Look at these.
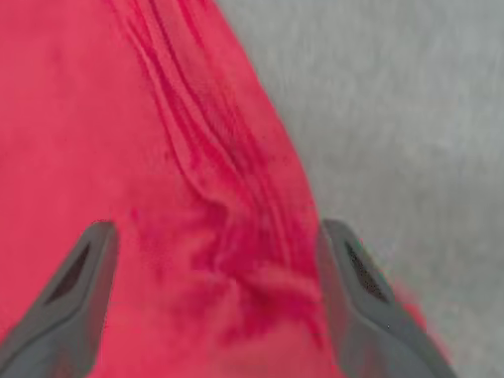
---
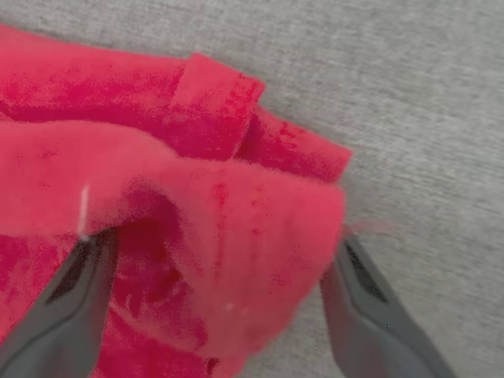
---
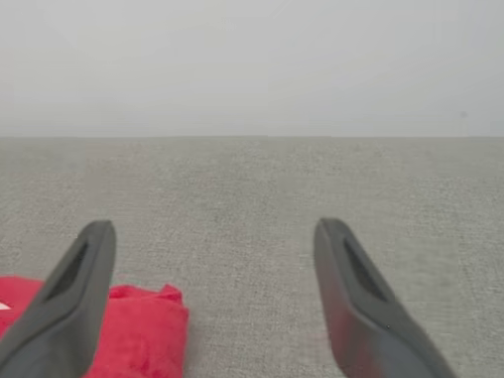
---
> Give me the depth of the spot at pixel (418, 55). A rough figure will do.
approximately 0.60 m
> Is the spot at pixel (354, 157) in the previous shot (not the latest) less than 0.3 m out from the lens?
yes
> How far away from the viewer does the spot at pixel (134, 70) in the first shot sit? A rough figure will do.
approximately 0.20 m
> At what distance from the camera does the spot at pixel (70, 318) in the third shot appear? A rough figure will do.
approximately 0.08 m
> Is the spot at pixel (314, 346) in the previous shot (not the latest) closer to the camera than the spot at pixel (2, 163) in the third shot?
yes
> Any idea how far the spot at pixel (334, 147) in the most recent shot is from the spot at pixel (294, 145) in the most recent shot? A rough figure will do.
approximately 0.04 m
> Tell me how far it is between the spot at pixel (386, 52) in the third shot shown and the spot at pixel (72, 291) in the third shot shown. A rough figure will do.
approximately 0.58 m
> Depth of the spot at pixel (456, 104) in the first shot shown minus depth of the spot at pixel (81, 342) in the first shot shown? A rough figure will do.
approximately 0.11 m
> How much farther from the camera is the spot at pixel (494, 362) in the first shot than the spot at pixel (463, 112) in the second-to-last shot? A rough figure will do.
0.05 m
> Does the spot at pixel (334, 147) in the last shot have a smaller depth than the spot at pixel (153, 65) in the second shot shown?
no
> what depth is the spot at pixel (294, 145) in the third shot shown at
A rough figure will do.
approximately 0.46 m
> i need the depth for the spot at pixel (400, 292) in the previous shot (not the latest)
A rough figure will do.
approximately 0.14 m
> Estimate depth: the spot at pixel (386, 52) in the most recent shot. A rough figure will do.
approximately 0.61 m
